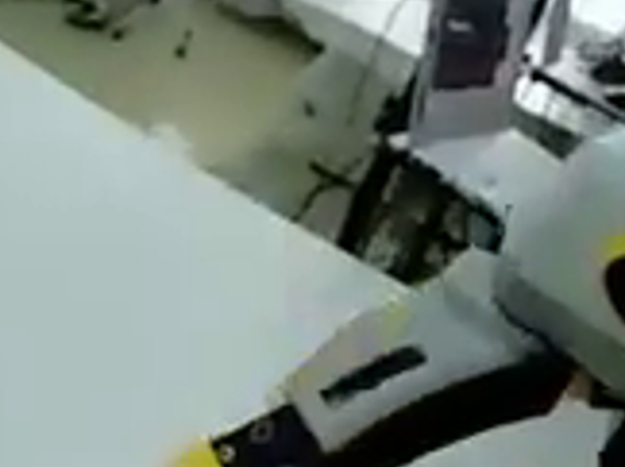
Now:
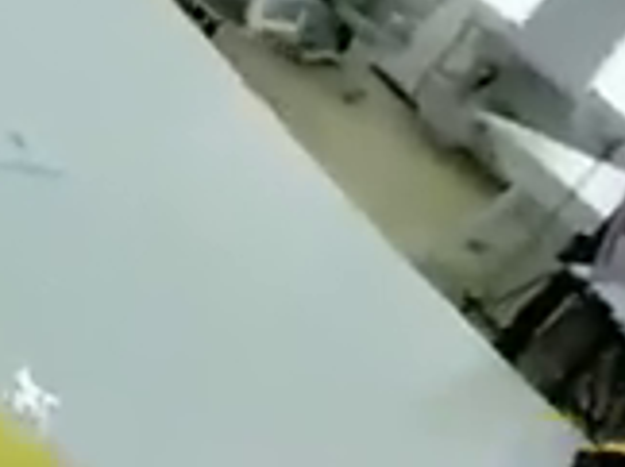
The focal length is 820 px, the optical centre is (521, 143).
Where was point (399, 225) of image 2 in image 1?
[227, 131]
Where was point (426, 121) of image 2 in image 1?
[226, 2]
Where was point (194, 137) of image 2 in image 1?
out of view
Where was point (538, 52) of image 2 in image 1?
out of view
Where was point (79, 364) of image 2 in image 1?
out of view
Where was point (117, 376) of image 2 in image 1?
out of view
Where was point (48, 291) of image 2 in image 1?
out of view
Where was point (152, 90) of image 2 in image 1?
out of view
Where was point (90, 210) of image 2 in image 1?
out of view
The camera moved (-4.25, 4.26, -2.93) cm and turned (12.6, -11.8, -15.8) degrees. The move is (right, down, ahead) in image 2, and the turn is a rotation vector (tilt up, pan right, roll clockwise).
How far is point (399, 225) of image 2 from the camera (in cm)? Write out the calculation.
Match in image 1: (227, 131)
Lens distortion: too large to triangulate
Depth ≈ 352.2 cm
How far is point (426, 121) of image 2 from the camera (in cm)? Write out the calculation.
Match in image 1: (226, 2)
Lens distortion: too large to triangulate
Depth ≈ 535.3 cm
